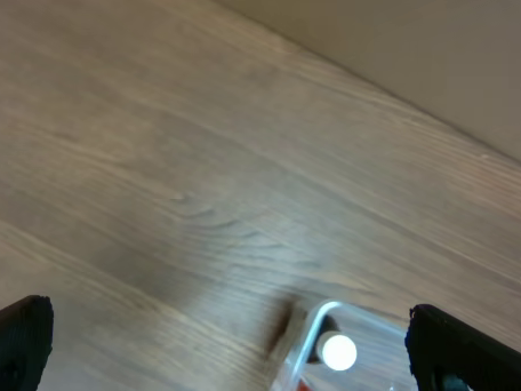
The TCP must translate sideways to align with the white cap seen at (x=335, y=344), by 94 mm to the right.
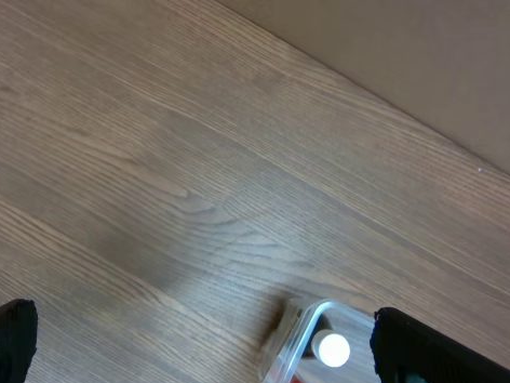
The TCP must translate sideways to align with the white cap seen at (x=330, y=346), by 117 mm to the right.
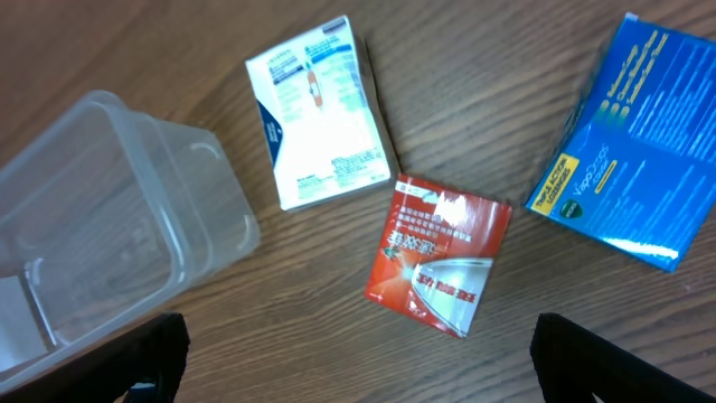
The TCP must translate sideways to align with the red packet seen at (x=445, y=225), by 55 mm to the right.
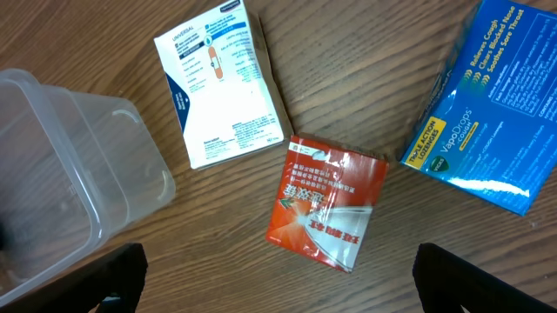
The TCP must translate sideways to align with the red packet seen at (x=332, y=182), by 39 mm to the right.
